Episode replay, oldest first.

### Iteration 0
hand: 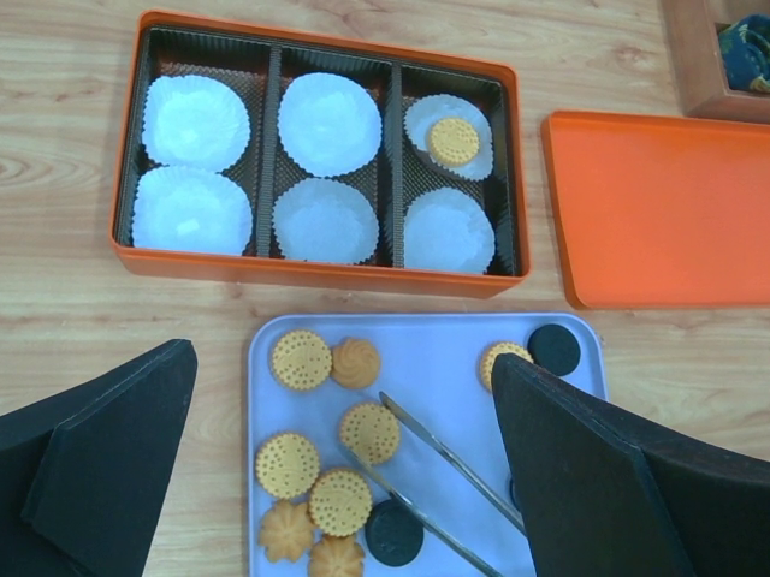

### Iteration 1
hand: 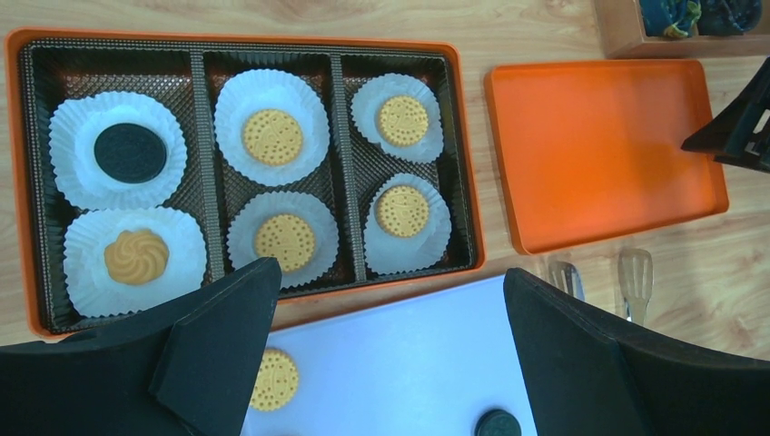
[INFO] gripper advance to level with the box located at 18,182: 0.09 m
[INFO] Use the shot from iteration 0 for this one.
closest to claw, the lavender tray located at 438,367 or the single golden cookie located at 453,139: the lavender tray
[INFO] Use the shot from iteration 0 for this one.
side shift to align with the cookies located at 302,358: 0.03 m to the left
